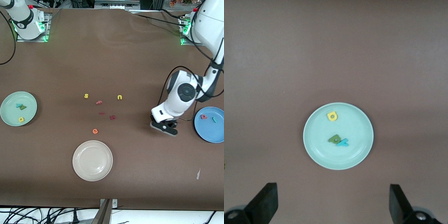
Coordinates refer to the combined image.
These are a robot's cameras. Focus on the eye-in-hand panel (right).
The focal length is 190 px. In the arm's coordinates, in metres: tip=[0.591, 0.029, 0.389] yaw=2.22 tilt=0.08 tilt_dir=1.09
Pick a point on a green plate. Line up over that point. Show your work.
Green plate: pixel (359, 123)
Going straight down, the gripper lands at: (337, 114)
Gap right in the picture ≈ 0.060 m
Gap up in the picture ≈ -0.028 m
Picture right, in the arm's axes = (cos(yaw), sin(yaw)) = (cos(2.22), sin(2.22)) = (-0.605, 0.797)
Picture up, in the arm's axes = (-sin(yaw), cos(yaw)) = (-0.797, -0.605)
Move = gap right * picture right + gap up * picture up = 0.060 * (-0.605, 0.797) + (-0.028) * (-0.797, -0.605) = (-0.014, 0.065) m
Goal = tip + move = (0.591, 0.029) + (-0.014, 0.065) = (0.577, 0.094) m
Distance to move = sqrt((-0.014)^2 + 0.065^2) = 0.066 m
Lined up to begin with (within 0.02 m)? 0.066 >= 0.02, so no
